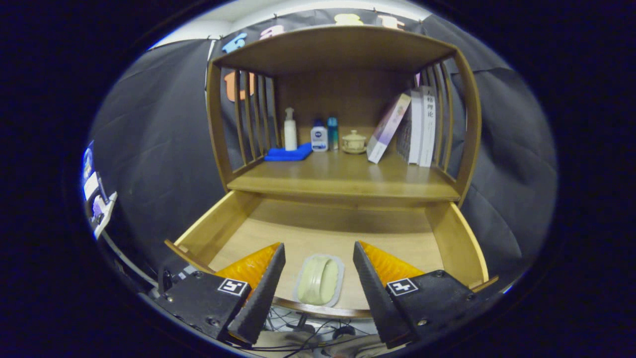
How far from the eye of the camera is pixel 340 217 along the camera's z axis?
38.7 cm

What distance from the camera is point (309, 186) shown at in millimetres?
325

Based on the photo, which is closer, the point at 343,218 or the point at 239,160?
the point at 343,218

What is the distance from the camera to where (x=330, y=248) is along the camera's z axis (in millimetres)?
296

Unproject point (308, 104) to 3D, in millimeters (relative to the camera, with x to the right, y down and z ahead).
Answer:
(-52, -330, 538)

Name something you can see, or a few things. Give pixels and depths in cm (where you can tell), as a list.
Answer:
- small white-and-blue bottle [319, 138]: 55.2 cm
- white pump bottle [290, 130]: 55.7 cm
- wooden countertop [343, 178]: 35.3 cm
- folded blue cloth [288, 153]: 50.0 cm
- pulled-out light wooden drawer [462, 243]
- lidded cream ceramic pot [354, 141]: 49.4 cm

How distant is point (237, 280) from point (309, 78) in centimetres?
65.8

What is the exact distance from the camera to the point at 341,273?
0.752 feet

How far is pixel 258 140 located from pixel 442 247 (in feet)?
2.035

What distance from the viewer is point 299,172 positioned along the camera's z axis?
40.1 cm

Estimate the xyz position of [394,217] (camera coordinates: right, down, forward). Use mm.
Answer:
(182, 104, 366)

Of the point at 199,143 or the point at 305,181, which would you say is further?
the point at 199,143

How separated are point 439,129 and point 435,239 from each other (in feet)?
1.008

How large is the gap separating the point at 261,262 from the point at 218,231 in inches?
10.62

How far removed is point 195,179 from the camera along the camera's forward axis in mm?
869

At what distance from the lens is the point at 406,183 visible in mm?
307

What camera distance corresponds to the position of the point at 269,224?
1.224 ft

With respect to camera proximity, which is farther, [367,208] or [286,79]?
[286,79]
